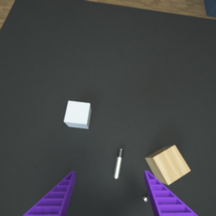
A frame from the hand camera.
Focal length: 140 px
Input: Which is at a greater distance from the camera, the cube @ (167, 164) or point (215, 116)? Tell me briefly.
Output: Given the cube @ (167, 164) and point (215, 116), the farther one from the lens is point (215, 116).
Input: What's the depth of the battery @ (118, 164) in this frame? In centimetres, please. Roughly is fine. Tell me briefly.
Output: Looking through the camera, the battery @ (118, 164) is about 23 cm away.
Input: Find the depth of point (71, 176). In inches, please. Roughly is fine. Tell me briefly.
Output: The depth of point (71, 176) is 6 in.
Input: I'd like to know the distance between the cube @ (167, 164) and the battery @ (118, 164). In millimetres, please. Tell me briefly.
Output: The cube @ (167, 164) and the battery @ (118, 164) sit about 74 mm from each other.
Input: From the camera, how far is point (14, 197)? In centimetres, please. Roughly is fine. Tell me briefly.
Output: Point (14, 197) lies at roughly 21 cm from the camera.
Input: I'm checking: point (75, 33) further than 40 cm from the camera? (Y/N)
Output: N.
